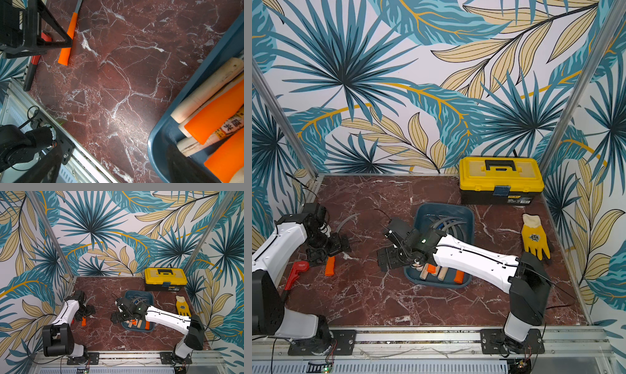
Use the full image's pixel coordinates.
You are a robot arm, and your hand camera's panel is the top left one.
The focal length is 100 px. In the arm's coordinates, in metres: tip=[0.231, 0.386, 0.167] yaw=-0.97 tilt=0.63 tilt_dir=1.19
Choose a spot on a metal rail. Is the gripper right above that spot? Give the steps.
Metal rail: pixel (79, 153)
Spot straight below the gripper: (139, 117)
Error right in the picture ≈ -0.174 m
Error up in the picture ≈ -0.112 m
Picture right, in the arm's axes = (cos(yaw), sin(yaw)) = (cos(-0.97), sin(-0.97)) = (0.565, -0.825)
Picture up, in the arm's axes = (-sin(yaw), cos(yaw)) = (0.825, 0.565)
Move = error right · picture right + error up · picture up = -0.174 · (0.565, -0.825) + (-0.112) · (0.825, 0.565) = (-0.191, 0.080) m
Goal = tip + move = (0.231, 0.386) + (-0.191, 0.080) = (0.040, 0.466) m
Length of the move = √((-0.191)² + 0.080²) = 0.207 m
Lined up (within 0.02 m)? 0.207 ≥ 0.02, so no
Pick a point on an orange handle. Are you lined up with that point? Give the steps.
Orange handle: pixel (65, 55)
Spot straight below the gripper: (139, 117)
Error right in the picture ≈ -0.207 m
Error up in the picture ≈ 0.155 m
Picture right, in the arm's axes = (cos(yaw), sin(yaw)) = (cos(-0.97), sin(-0.97)) = (0.565, -0.825)
Picture up, in the arm's axes = (-sin(yaw), cos(yaw)) = (0.825, 0.565)
Move = error right · picture right + error up · picture up = -0.207 · (0.565, -0.825) + 0.155 · (0.825, 0.565) = (0.011, 0.258) m
Goal = tip + move = (0.231, 0.386) + (0.011, 0.258) = (0.242, 0.644) m
Length of the move = √(0.011² + 0.258²) = 0.258 m
Lined up (within 0.02 m)? 0.258 ≥ 0.02, so no
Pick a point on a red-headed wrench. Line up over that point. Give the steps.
Red-headed wrench: pixel (35, 59)
Spot straight below the gripper: (139, 117)
Error right in the picture ≈ -0.355 m
Error up in the picture ≈ 0.165 m
Picture right, in the arm's axes = (cos(yaw), sin(yaw)) = (cos(-0.97), sin(-0.97)) = (0.565, -0.825)
Picture up, in the arm's axes = (-sin(yaw), cos(yaw)) = (0.825, 0.565)
Move = error right · picture right + error up · picture up = -0.355 · (0.565, -0.825) + 0.165 · (0.825, 0.565) = (-0.064, 0.386) m
Goal = tip + move = (0.231, 0.386) + (-0.064, 0.386) = (0.167, 0.772) m
Length of the move = √((-0.064)² + 0.386²) = 0.391 m
Lined up already (within 0.02 m)? 0.391 ≥ 0.02, so no
